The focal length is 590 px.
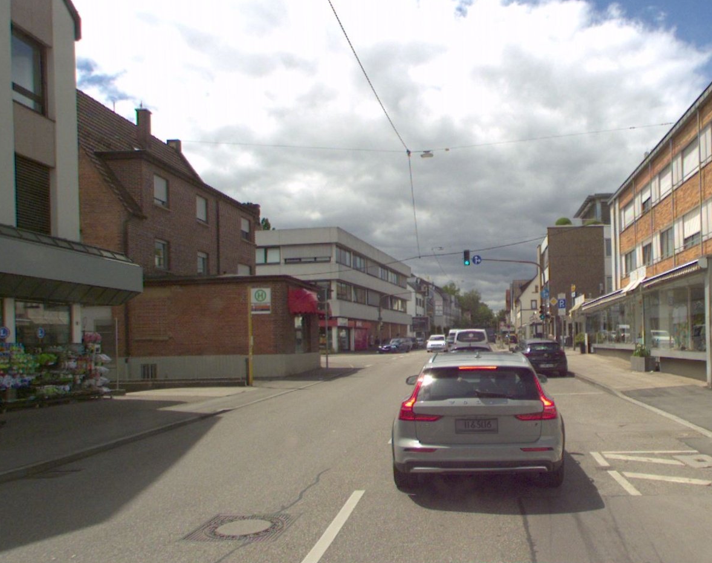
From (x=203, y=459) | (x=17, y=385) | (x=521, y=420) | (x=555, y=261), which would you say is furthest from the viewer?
(x=555, y=261)

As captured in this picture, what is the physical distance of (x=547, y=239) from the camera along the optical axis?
169 ft

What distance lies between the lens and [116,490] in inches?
286

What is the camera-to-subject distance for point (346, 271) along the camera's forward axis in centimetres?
6150

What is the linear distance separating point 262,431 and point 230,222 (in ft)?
89.9

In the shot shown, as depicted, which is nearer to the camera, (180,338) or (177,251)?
(180,338)

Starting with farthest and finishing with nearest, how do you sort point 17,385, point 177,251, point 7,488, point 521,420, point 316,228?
point 316,228 > point 177,251 > point 17,385 > point 7,488 > point 521,420

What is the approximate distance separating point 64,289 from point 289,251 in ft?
152

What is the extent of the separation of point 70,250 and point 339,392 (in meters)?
7.82

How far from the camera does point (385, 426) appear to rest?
11017mm

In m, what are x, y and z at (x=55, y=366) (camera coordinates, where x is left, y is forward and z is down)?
(7.17, 16.15, 2.18)

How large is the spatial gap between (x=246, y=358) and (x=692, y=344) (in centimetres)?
1532

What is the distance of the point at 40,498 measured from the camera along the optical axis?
7.26 meters

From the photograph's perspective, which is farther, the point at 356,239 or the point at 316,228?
the point at 356,239

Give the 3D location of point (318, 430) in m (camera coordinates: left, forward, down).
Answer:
(0.62, 11.05, 2.74)

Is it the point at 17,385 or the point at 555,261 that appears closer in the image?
the point at 17,385

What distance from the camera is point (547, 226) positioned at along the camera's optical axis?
51.4 meters

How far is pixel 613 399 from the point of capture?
1350 cm

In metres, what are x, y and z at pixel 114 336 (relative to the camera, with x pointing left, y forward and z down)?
(6.94, 19.30, 1.72)

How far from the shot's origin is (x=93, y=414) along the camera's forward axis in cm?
1423

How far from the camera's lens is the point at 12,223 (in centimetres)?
1570

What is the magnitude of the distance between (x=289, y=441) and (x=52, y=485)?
127 inches

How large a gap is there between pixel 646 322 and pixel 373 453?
663 inches
